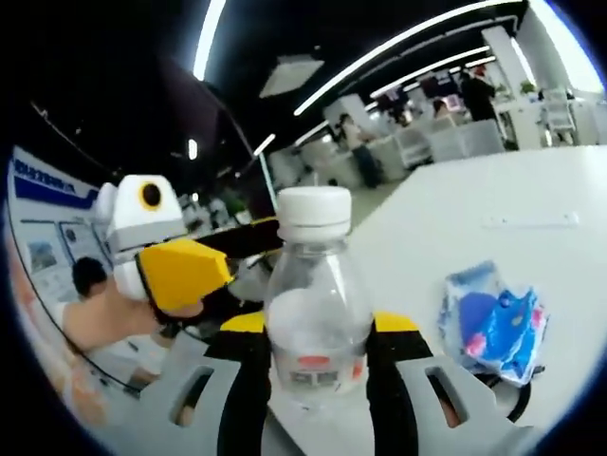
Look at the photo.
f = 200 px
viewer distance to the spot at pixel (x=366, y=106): 3.54 m
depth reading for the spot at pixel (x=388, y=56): 2.79 m
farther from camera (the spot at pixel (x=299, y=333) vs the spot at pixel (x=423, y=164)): the spot at pixel (x=423, y=164)
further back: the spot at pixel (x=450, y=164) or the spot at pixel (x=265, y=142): the spot at pixel (x=265, y=142)
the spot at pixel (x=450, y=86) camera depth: 2.01 m
